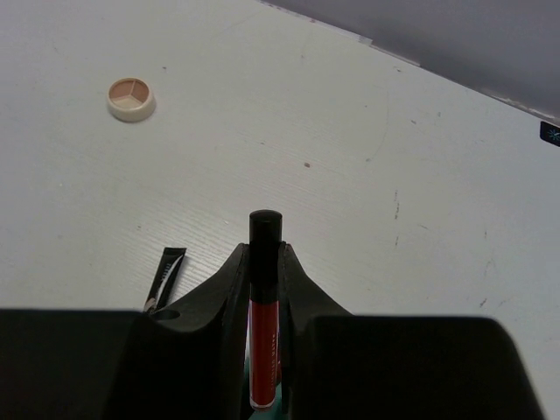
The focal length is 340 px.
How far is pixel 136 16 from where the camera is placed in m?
0.432

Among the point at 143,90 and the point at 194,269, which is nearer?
the point at 194,269

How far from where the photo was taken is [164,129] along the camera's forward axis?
375 millimetres

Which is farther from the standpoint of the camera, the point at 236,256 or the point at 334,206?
the point at 334,206

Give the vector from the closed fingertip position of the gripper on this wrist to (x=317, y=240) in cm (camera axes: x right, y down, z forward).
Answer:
(4.4, 0.9, 20.2)

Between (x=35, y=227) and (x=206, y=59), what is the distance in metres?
0.267

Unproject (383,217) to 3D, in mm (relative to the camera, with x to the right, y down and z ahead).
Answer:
(112, 3, 372)

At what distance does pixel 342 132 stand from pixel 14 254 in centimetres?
35.6

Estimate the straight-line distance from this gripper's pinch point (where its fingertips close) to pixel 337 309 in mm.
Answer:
71

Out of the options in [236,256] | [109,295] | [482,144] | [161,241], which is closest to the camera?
[236,256]

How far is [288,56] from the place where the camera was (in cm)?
44.2

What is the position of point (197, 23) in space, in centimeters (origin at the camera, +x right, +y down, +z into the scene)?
(-10.8, -25.0, 44.2)

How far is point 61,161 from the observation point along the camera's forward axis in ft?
1.129

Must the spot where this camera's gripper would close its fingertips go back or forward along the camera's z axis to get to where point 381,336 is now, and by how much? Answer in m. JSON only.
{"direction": "back", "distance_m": 0.117}

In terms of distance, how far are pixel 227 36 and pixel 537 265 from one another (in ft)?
1.511

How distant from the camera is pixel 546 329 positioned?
35.0cm

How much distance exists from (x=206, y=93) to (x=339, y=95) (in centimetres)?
16.2

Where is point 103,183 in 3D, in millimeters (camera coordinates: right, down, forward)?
(-177, -32, 342)

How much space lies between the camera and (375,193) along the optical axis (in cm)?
38.3

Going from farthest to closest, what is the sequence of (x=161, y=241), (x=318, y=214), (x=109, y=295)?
1. (x=318, y=214)
2. (x=161, y=241)
3. (x=109, y=295)

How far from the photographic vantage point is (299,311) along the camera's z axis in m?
0.079

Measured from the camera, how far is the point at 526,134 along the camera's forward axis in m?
0.451

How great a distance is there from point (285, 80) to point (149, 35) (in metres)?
0.179

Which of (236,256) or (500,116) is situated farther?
(500,116)

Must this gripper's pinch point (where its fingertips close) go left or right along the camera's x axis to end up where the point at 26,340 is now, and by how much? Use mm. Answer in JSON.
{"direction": "left", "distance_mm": 18}

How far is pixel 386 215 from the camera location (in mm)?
374

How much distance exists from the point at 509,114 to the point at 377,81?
7.40 inches
